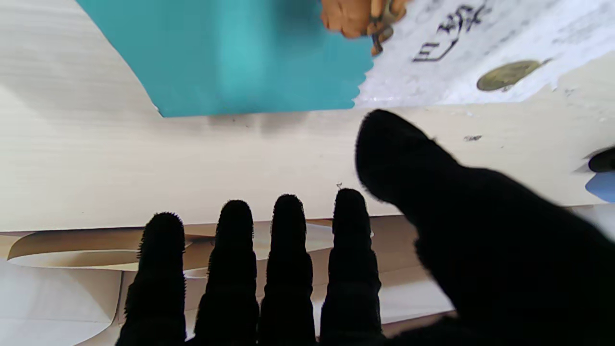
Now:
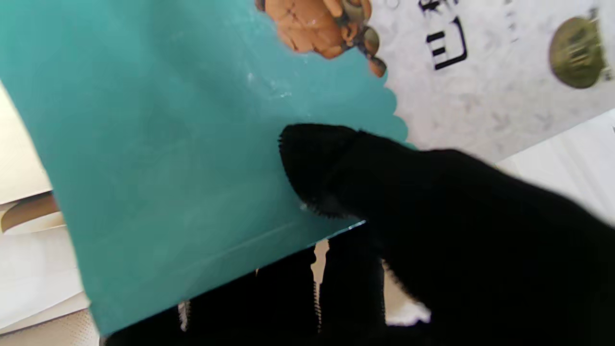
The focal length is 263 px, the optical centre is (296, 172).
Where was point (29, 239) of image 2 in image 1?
[30, 272]
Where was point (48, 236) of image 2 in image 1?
[49, 275]
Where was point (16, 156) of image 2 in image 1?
[73, 195]
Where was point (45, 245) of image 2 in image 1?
[42, 284]
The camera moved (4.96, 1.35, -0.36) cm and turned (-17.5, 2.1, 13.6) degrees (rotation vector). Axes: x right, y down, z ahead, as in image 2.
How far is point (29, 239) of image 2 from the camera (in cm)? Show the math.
In image 1: (30, 272)
Lens distortion: too large to triangulate
Depth: about 41.0 cm
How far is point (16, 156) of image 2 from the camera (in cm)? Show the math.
In image 1: (73, 195)
Lens distortion: too large to triangulate
Depth: about 25.0 cm
